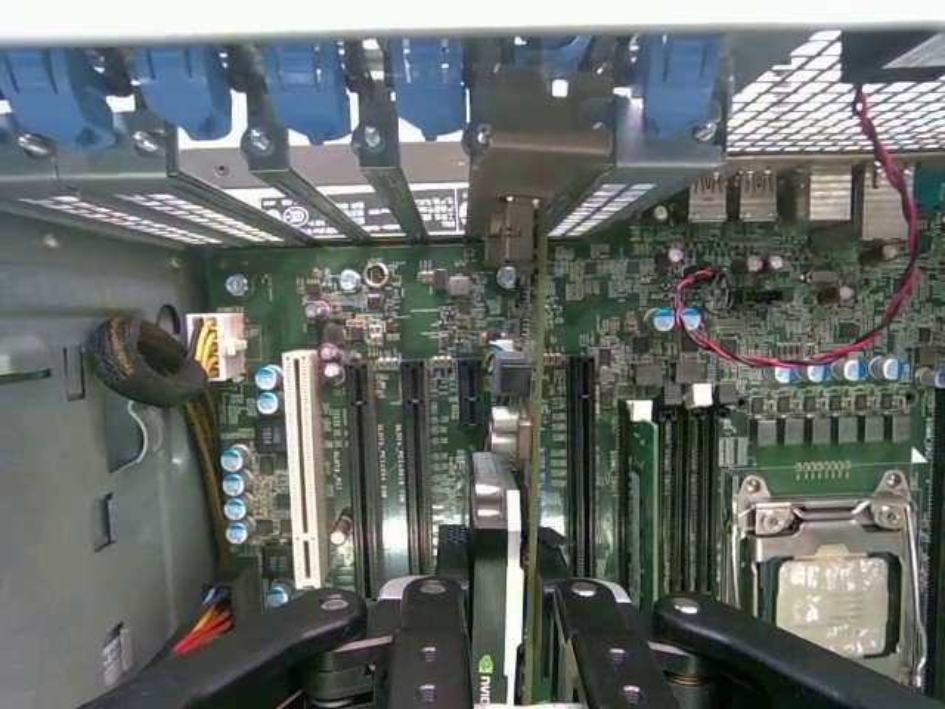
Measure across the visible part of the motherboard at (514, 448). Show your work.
True span ≈ 27.1 cm
Edge pixels: (226, 448), (933, 448)
Span in the image = 933 - 226 = 707 px
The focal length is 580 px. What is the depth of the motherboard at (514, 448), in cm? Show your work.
Depth = focal length × true span / span in the image = 580 × 27.1 / 707 = 22.2 cm
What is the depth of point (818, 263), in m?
0.217
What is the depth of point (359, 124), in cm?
10.4
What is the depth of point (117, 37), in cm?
6.4
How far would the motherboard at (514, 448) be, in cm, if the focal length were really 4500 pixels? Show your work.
Depth = focal length × true span / span in the image = 4500 × 27.1 / 707 = 172.5 cm
